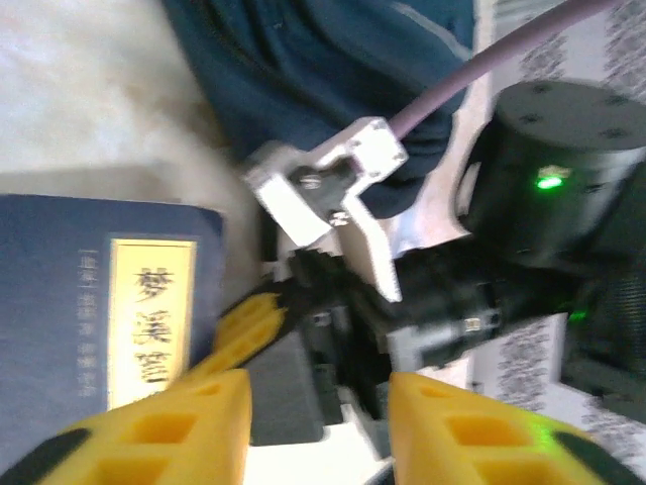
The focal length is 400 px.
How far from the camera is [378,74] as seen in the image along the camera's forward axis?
232 mm

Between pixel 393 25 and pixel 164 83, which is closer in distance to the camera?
pixel 164 83

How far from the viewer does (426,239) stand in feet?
1.561

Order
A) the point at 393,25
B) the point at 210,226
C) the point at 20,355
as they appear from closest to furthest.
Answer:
the point at 20,355 < the point at 210,226 < the point at 393,25

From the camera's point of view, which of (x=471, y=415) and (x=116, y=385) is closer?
(x=471, y=415)

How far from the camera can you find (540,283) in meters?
0.191

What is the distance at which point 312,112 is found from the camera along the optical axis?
21.9cm

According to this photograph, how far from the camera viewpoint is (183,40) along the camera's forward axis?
18.7 cm

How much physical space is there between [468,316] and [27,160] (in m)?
0.190

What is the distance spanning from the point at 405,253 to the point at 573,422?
0.661 metres

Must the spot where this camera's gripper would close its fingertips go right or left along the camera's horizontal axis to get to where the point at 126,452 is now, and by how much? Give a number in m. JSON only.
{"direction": "left", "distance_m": 0.029}

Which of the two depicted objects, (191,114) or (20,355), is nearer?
(20,355)

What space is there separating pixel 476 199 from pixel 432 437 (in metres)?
0.133

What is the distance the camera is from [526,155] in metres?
0.144

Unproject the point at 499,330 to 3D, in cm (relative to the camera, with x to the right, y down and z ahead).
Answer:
(8.9, 4.1, 19.3)

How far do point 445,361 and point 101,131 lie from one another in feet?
0.607

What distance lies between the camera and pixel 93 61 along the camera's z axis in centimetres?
15.8

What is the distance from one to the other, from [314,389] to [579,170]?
0.132m

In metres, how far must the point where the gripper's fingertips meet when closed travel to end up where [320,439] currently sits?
0.095

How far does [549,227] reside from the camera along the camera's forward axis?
0.156m

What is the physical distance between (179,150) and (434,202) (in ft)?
1.210

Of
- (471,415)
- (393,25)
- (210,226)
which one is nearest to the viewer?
(471,415)

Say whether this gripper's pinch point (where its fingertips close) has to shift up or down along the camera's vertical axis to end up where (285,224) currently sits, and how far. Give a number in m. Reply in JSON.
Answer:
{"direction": "up", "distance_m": 0.042}

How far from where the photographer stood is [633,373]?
16.1 cm

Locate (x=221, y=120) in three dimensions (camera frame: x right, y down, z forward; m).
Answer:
(-0.050, -0.066, 0.208)

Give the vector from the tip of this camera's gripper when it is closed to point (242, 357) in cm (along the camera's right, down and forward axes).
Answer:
(-3.1, 1.2, 7.0)

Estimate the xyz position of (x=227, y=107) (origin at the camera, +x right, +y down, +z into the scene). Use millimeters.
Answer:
(-45, -71, 202)
